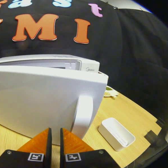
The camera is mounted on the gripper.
[request] How far is the spot at (25, 154) from where the picture was taken, in mm?
[reply] 47 millimetres
[request] Depth reading at the white rectangular tray at pixel (116, 134), in mm?
[reply] 265 millimetres
[request] I'm trying to tell which is farther from the camera, the spot at (63, 32) or the white microwave at pixel (42, 70).
[reply] The spot at (63, 32)
[request] Please determine how far apart the white microwave at pixel (42, 70) and the white rectangular tray at pixel (116, 134) are. (Unit: mm)
[reply] 315 millimetres
[request] Determine whether the spot at (41, 37) is located at a distance greater than 970 millimetres from the camera.
[reply] No
[request] Distance of the spot at (16, 53) from the lens, in mm?
[reply] 514 millimetres
[request] So how far away from us is the spot at (89, 128) in this picture, in mm?
[reply] 316 millimetres
[request] What distance is the spot at (3, 74) from the camera at, in mm?
[reply] 113 millimetres
